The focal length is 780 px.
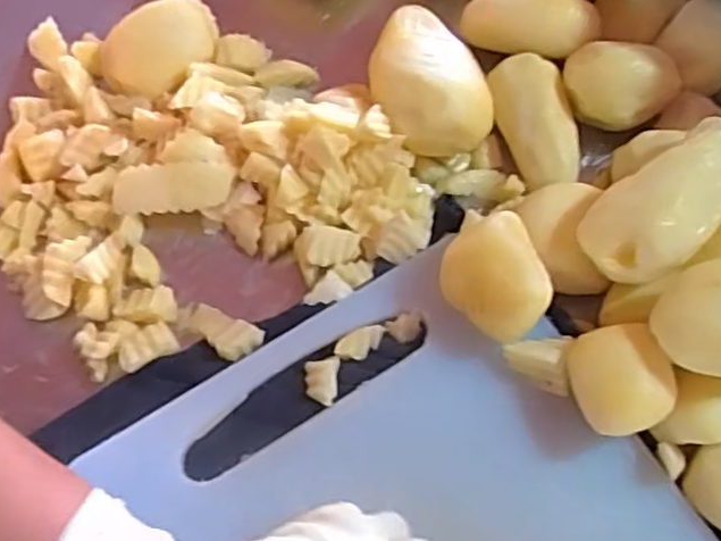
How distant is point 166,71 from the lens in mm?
480

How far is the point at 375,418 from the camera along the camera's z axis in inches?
16.78

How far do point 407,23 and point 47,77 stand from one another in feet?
0.759

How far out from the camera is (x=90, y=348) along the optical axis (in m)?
0.430

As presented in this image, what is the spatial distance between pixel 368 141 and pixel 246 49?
4.83 inches

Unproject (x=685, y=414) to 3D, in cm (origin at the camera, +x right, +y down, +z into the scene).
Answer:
(17.0, 7.5, 40.1)

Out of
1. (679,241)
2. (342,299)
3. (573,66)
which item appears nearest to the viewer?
(679,241)

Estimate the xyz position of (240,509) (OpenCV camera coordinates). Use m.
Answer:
(-0.061, 0.122, 0.400)

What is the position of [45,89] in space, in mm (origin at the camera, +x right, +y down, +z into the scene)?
(-199, -115, 501)

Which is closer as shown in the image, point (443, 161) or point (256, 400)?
point (256, 400)

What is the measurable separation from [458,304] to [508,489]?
103mm

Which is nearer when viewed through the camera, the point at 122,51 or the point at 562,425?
the point at 562,425

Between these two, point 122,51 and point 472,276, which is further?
point 122,51

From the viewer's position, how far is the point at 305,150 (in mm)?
460

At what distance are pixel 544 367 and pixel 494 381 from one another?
2.9 cm

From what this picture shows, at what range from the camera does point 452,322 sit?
0.441 meters

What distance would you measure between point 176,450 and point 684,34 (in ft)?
1.323

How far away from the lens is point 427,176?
1.605ft

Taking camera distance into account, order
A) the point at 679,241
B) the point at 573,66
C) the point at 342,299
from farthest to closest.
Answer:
the point at 573,66, the point at 342,299, the point at 679,241

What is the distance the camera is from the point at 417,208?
1.529 ft

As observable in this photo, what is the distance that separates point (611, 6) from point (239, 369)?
0.345 meters

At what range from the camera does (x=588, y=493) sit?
409 mm

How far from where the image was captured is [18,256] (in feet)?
1.479
